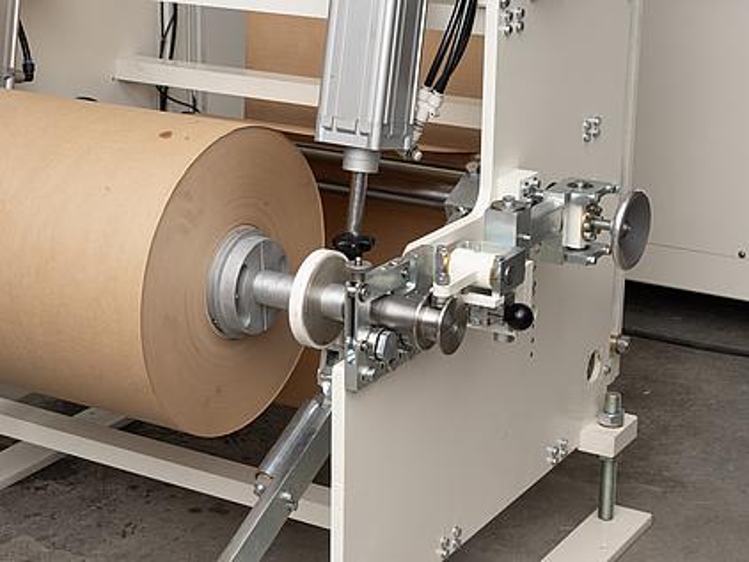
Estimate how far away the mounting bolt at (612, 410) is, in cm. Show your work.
Opposite edges: (617, 391), (609, 427)
True size ≈ 7.5 cm
Apparent size = √((617 − 609)² + (427 − 391)²) = 37 px
Focal length ≈ 1560 px
Depth = focal length × true size / apparent size = 1560 × 7.5 / 37 = 316.2 cm
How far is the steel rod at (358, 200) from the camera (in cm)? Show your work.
Opposite edges: (360, 172), (353, 235)
True size ≈ 9.6 cm
Apparent size = √((360 − 353)² + (235 − 172)²) = 63 px
Depth = focal length × true size / apparent size = 1560 × 9.6 / 63 = 237.7 cm
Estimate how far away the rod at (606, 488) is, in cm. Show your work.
Opposite edges: (610, 458), (605, 521)
True size ≈ 13.1 cm
Apparent size = √((610 − 605)² + (521 − 458)²) = 63 px
Depth = focal length × true size / apparent size = 1560 × 13.1 / 63 = 324.4 cm
